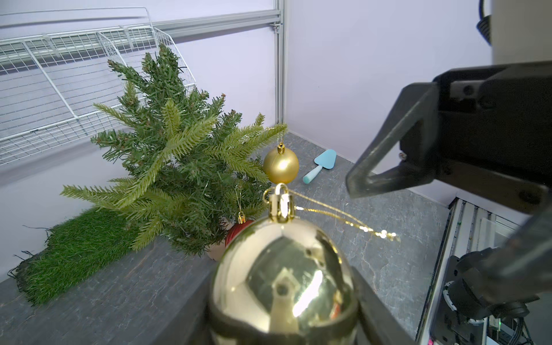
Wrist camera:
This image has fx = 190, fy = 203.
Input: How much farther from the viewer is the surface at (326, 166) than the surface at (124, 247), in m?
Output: 0.237 metres
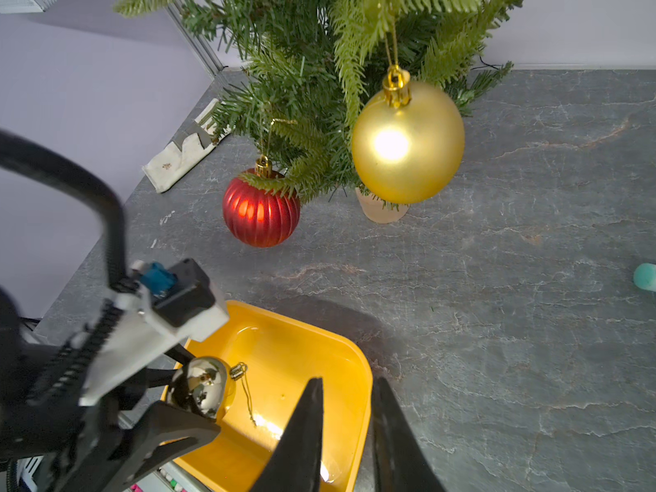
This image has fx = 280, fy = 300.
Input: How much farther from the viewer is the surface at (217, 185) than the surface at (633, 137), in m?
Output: 0.233 metres
